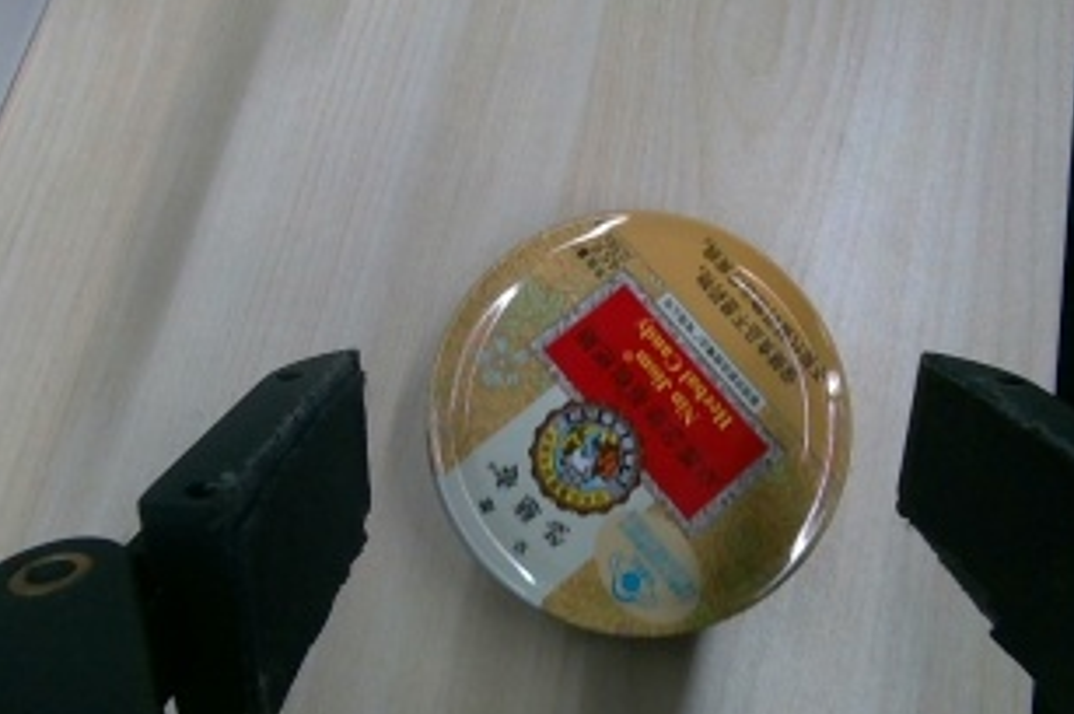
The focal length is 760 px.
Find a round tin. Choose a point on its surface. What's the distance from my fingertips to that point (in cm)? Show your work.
Where the fingertips would meet: pixel (635, 400), depth ≈ 11.4 cm
Round tin: pixel (638, 390), depth ≈ 12.5 cm
Forward = object depth − fingertip depth = 12.5 − 11.4 = 1.1 cm
Right of the fingertips ≈ 0.2 cm
Down from the fingertips ≈ -0.1 cm
Distance = √(forward² + right² + down²) = √(1.1² + 0.2² + (-0.1)²) = 1.1 cm
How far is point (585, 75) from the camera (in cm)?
16.3
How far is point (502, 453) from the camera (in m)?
0.122
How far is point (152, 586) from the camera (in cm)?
6.7
